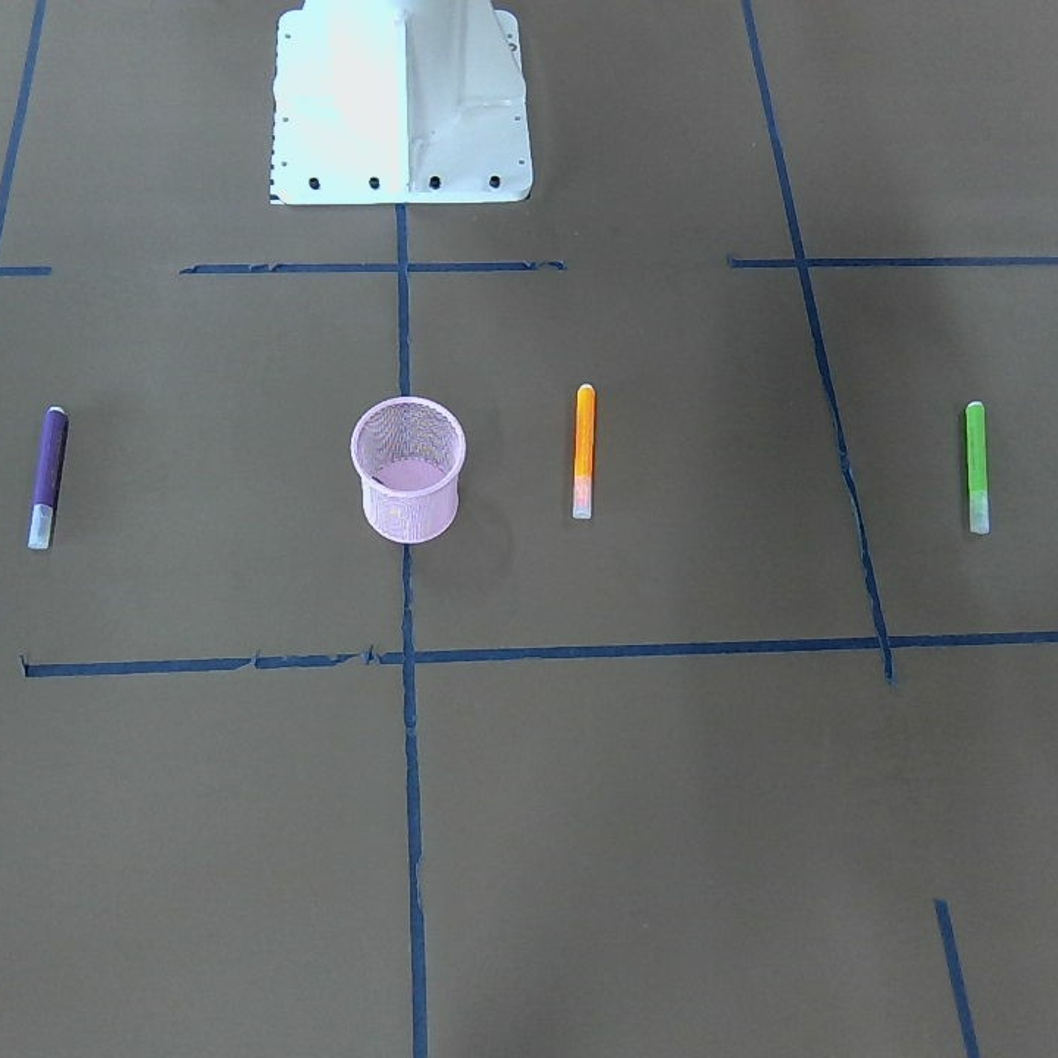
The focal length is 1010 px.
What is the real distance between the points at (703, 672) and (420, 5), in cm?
63.6
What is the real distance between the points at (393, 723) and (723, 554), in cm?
32.1
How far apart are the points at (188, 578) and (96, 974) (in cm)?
30.8
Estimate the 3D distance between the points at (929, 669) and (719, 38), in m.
0.738
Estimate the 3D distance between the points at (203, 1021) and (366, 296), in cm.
63.8
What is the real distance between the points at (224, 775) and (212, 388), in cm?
35.3
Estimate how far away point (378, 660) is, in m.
0.832
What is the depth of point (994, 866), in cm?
78.3
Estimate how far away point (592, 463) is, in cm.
90.9
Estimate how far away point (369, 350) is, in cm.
95.6
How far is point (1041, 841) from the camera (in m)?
0.794
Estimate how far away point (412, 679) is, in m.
0.826
